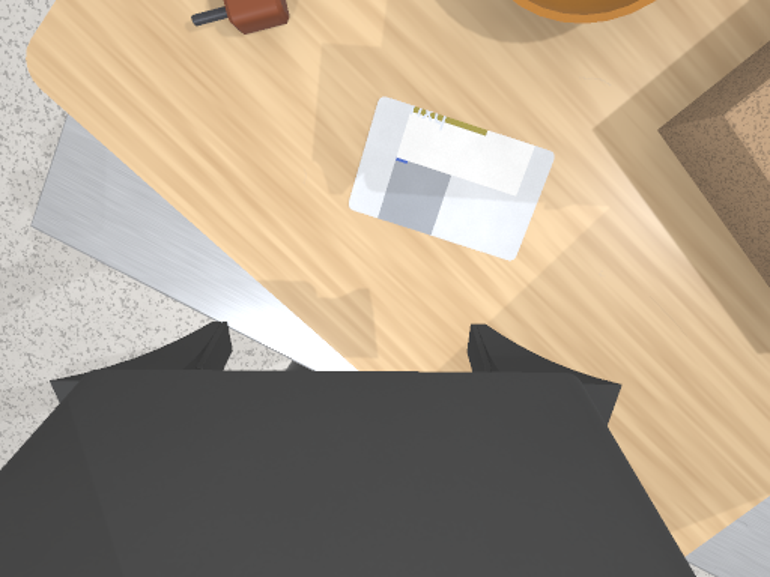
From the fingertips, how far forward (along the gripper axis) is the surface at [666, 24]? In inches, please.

3.6

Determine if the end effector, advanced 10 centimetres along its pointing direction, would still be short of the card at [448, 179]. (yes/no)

no

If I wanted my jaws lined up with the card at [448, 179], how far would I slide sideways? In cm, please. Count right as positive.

4.4

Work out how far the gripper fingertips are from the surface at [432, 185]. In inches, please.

3.6

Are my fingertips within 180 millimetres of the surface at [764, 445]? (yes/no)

no

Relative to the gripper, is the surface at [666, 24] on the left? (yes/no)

no

